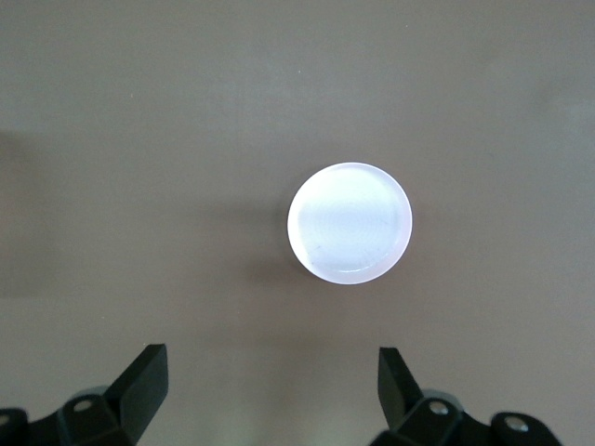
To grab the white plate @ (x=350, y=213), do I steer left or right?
My answer: right.
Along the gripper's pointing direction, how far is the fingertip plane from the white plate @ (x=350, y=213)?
15 inches more.
